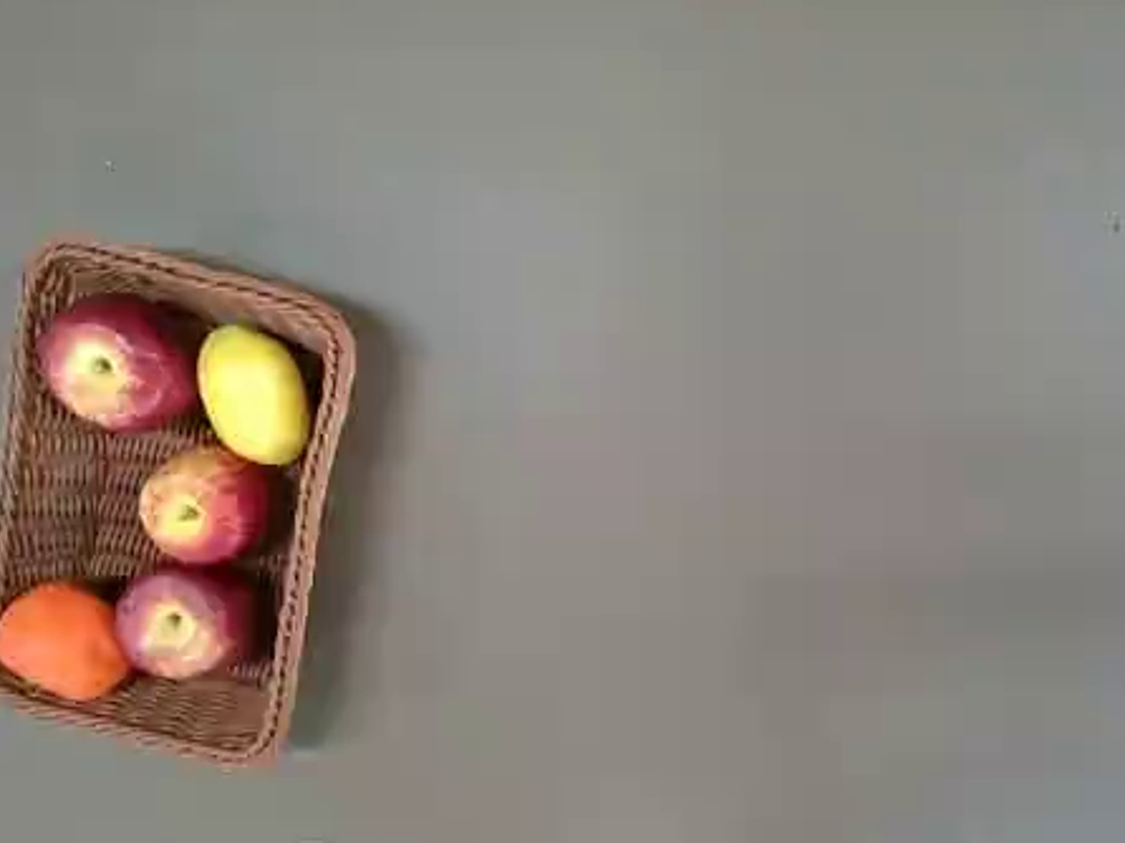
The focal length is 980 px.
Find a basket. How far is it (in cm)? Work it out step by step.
Location: (71, 478)
Edges: (115, 736), (199, 266)
Size in pixels = √((199 - 115)² + (736 - 266)²) = 477 px
Real size ≈ 30.0 cm
Distance from the camera = focal length · real size / size in pixels = 980 · 30.0 / 477 = 61.6 cm
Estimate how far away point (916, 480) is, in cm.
63.1
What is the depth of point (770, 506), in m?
0.64
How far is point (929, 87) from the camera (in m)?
0.58
